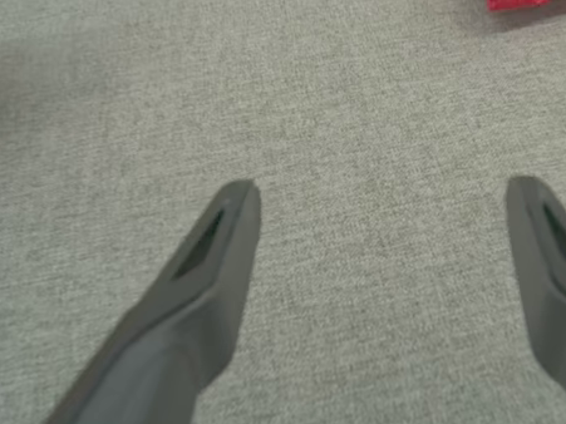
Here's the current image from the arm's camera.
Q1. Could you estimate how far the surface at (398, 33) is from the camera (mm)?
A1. about 217 millimeters

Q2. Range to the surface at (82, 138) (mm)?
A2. about 209 millimeters

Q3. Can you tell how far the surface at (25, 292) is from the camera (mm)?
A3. about 177 millimeters

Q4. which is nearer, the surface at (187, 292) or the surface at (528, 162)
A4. the surface at (187, 292)

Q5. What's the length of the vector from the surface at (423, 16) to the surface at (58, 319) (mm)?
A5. about 156 millimeters

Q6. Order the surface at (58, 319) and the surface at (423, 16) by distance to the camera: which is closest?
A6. the surface at (58, 319)

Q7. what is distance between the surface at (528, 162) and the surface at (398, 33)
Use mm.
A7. about 73 millimeters

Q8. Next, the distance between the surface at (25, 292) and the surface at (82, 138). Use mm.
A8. about 56 millimeters

